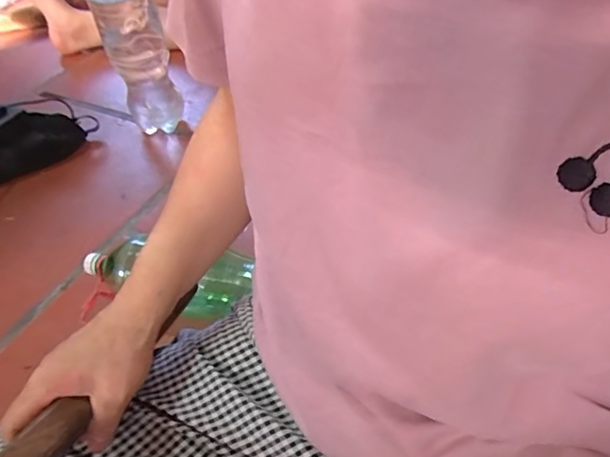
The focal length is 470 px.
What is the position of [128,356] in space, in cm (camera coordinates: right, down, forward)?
(-12.8, 9.5, 35.5)

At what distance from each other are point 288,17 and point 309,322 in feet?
0.501

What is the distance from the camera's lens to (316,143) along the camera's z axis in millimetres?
212

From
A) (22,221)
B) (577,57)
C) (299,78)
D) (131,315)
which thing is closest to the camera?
(577,57)

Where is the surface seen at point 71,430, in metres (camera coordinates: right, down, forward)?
(-0.160, 0.141, 0.333)

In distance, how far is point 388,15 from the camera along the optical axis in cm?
16.5

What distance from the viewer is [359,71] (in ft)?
0.603

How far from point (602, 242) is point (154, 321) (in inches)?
12.71

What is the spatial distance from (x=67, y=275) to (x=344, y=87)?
0.672 metres

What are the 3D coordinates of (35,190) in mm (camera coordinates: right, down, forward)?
(-475, -65, 891)

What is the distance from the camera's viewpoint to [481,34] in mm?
155

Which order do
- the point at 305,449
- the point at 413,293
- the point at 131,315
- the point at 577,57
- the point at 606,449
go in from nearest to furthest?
the point at 577,57
the point at 413,293
the point at 606,449
the point at 305,449
the point at 131,315

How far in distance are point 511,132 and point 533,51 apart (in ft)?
0.086

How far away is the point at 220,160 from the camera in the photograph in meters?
0.406

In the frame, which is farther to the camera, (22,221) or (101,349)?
(22,221)

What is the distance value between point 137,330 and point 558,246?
313mm

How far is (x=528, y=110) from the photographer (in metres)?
0.142

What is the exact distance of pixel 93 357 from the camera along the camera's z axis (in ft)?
1.156

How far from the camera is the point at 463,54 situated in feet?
0.515

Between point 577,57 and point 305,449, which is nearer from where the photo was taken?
point 577,57

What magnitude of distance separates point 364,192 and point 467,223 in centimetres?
5.3

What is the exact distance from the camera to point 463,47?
157 millimetres

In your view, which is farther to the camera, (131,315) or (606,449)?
(131,315)
